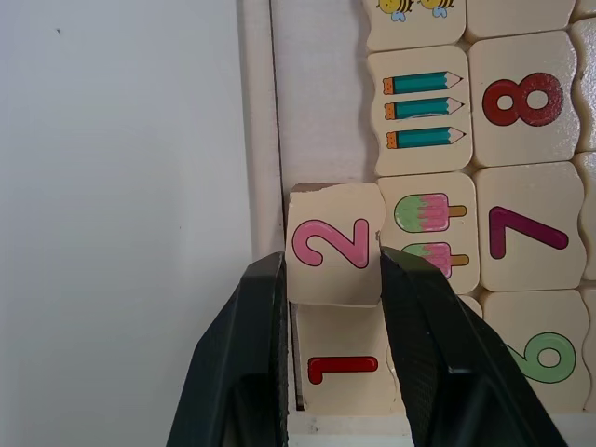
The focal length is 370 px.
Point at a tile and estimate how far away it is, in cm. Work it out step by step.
Position in the image: (526, 121)
Edge pixels: (521, 36), (528, 163)
Size in pixels = √((528 − 521)² + (163 − 36)²) = 127 px
Physical size ≈ 3.5 cm
Depth = focal length × physical size / size in pixels = 370 × 3.5 / 127 = 10.2 cm
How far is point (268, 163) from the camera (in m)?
0.115
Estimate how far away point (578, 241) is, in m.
0.104
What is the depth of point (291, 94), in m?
0.113
